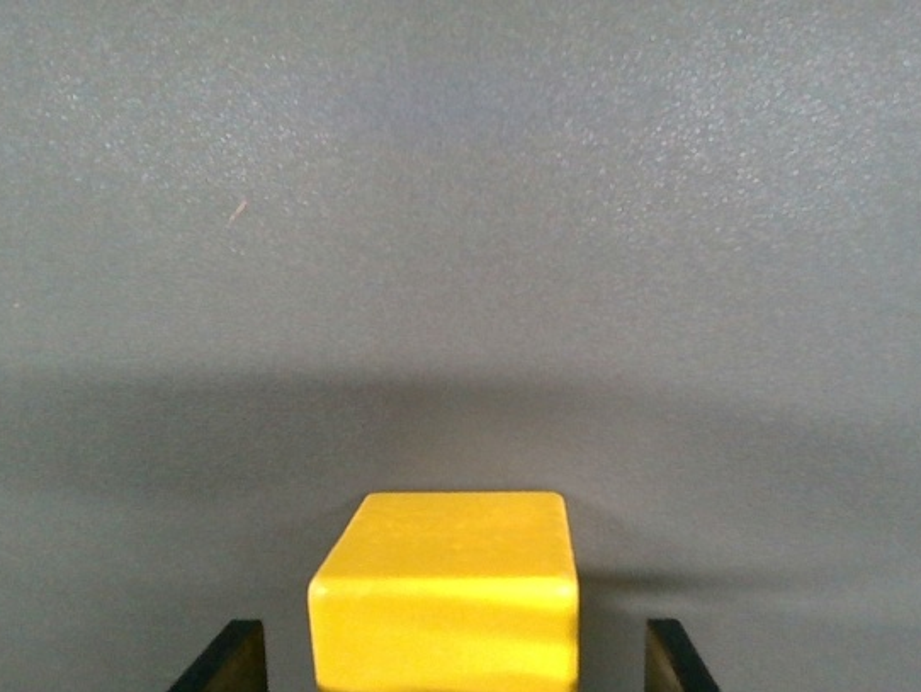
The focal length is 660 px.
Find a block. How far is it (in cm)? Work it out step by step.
Location: (447, 663)
Edge pixels: (311, 648), (578, 648)
Apparent span = 578 − 311 = 267 px
True span ≈ 4.9 cm
Distance = focal length × true span ÷ apparent span = 660 × 4.9 ÷ 267 = 12.1 cm
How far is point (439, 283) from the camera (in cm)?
15.8
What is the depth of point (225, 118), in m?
0.152
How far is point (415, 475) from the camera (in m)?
0.167
